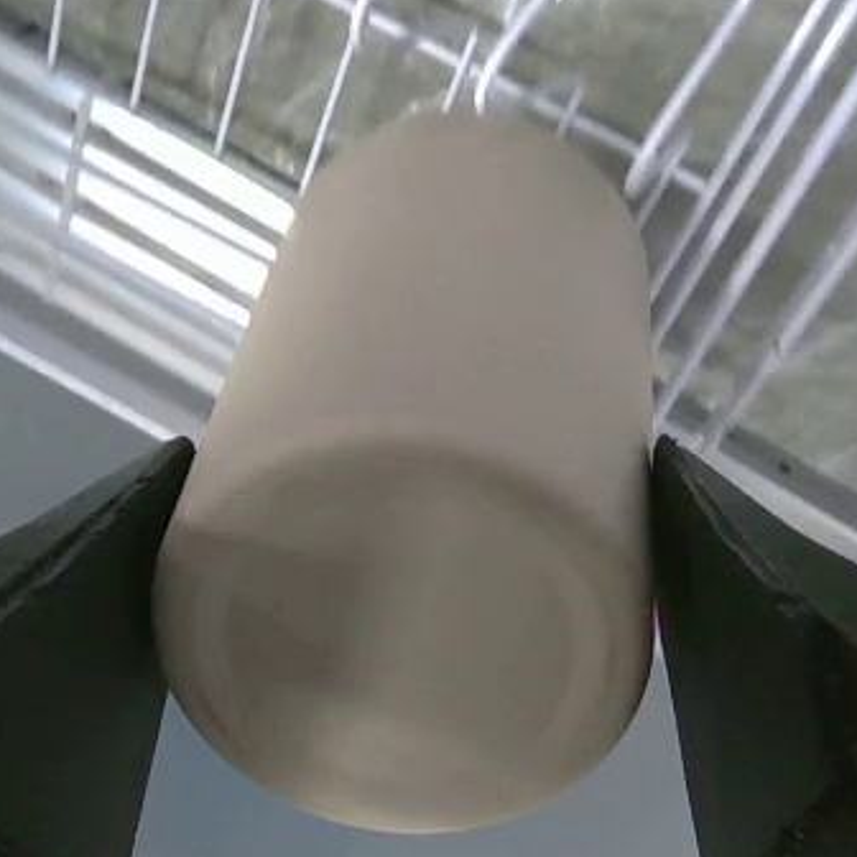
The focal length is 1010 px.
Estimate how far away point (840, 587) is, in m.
0.089
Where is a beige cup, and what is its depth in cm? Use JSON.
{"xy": [404, 582], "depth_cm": 11.7}
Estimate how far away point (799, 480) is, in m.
0.320
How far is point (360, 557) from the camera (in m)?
0.116
